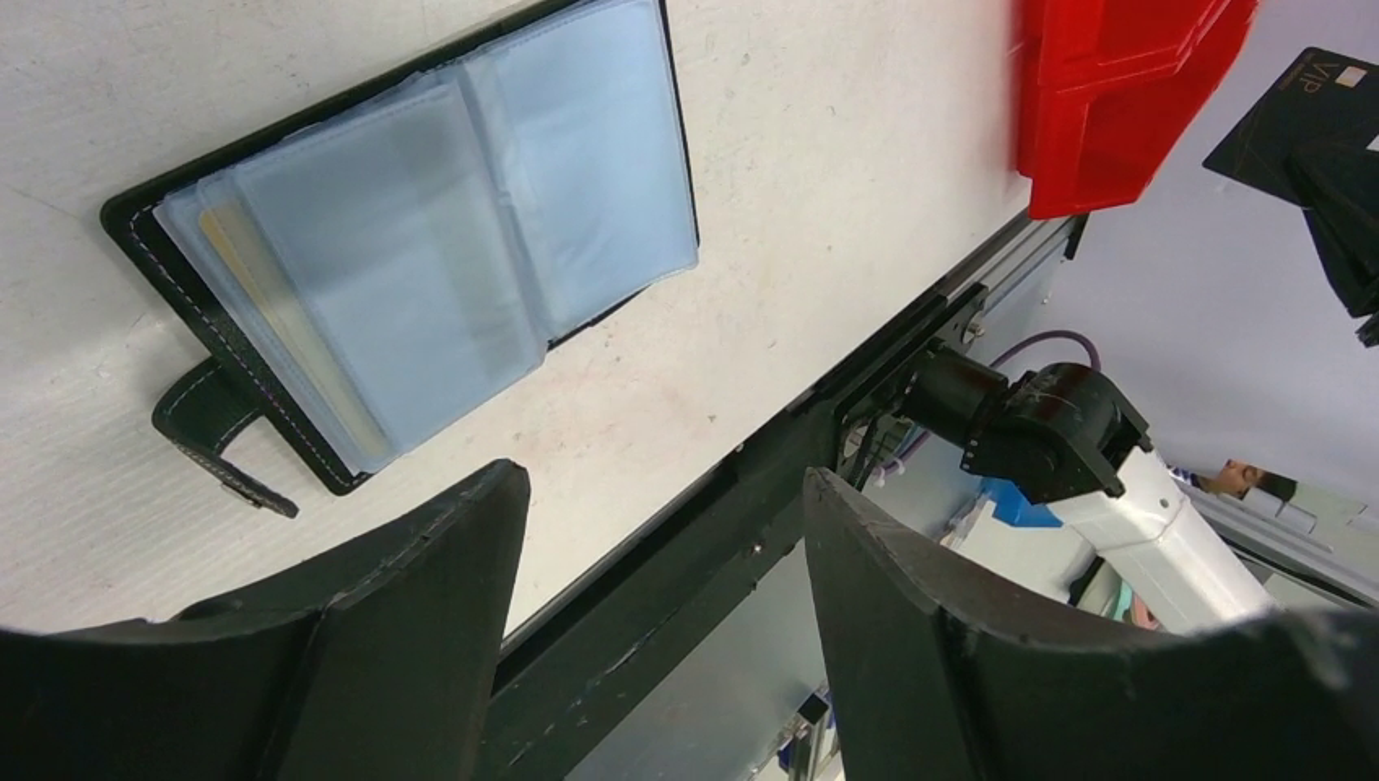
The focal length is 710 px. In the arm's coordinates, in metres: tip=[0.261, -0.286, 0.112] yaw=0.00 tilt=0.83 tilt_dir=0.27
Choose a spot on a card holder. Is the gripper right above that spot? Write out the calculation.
Card holder: at (394, 243)
Where the gripper would land: (435, 314)
Error right in the picture ≈ -0.006 m
Error up in the picture ≈ 0.025 m
Picture right, in the arm's axes = (cos(yaw), sin(yaw)) = (cos(0.00), sin(0.00)) = (1.000, 0.000)
Picture up, in the arm's axes = (-sin(yaw), cos(yaw)) = (0.000, 1.000)
Move = error right × picture right + error up × picture up = -0.006 × (1.000, 0.000) + 0.025 × (0.000, 1.000) = (-0.006, 0.025) m
Target = tip + move = (0.261, -0.286) + (-0.006, 0.025) = (0.255, -0.261) m
Length of the move = √((-0.006)² + 0.025²) = 0.026 m
Lined up (within 0.02 m)? 0.026 ≥ 0.02, so no
